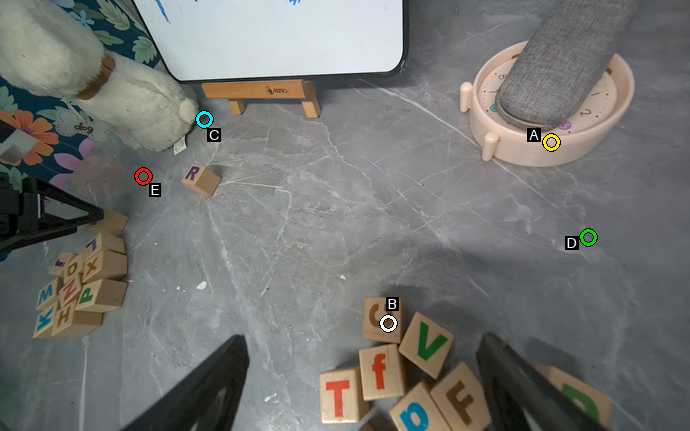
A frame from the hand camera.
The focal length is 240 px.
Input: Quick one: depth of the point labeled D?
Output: Approximately 7.8 inches.
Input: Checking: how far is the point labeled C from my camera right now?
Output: 17.6 inches or so.
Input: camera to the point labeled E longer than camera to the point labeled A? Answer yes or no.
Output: yes
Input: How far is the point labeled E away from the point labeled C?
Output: Around 5.6 inches.
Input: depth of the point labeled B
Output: Maybe 7.3 inches.
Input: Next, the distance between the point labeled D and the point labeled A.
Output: I get 3.1 inches.
